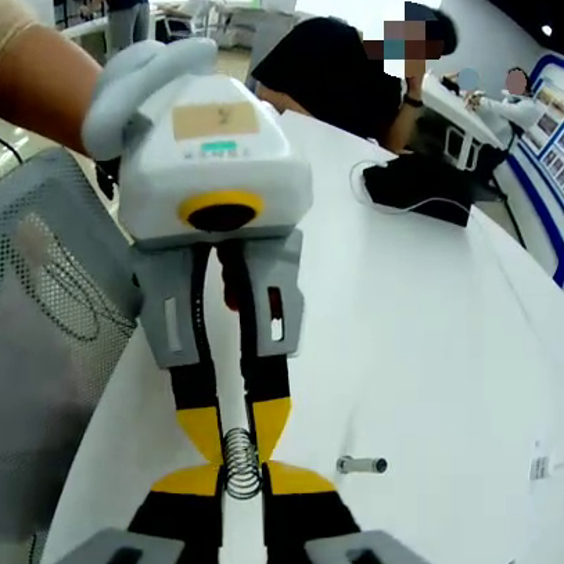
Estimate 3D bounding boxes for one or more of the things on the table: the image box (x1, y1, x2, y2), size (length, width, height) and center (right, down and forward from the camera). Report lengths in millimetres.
1. silver metal cylinder: [337, 456, 388, 474]; [14, 12, 59]; [65, 140, 192] mm

